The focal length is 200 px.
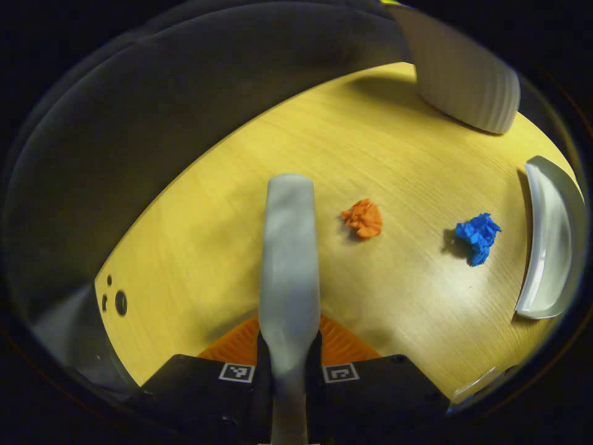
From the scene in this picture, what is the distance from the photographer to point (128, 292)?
0.205 metres

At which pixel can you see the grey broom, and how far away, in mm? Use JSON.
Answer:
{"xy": [288, 247], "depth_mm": 123}

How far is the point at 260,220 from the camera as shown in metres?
0.197

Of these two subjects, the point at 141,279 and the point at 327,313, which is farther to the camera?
the point at 141,279

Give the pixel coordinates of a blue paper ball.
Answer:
(477, 236)

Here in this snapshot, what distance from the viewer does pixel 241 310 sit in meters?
0.158

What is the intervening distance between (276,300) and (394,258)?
102 mm

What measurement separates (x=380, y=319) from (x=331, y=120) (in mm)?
277

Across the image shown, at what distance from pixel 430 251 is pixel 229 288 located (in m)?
0.186

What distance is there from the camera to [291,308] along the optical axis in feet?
0.340

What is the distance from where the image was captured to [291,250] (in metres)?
0.122

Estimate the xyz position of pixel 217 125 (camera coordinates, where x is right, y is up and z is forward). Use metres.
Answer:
(-0.120, 0.173, 0.257)

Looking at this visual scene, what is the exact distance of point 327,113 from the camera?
0.842 feet

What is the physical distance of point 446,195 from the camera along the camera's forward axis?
153 millimetres

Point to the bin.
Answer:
(462, 80)

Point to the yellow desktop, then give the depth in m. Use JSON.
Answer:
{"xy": [237, 204], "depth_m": 0.215}

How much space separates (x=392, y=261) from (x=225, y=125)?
0.310 meters

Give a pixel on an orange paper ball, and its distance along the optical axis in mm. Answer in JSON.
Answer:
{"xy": [363, 217], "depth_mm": 148}

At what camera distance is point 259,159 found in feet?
0.795

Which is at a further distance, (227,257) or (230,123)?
(230,123)

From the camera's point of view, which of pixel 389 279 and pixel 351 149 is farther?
pixel 351 149

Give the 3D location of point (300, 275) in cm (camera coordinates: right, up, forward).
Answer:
(0.3, -3.6, 11.5)
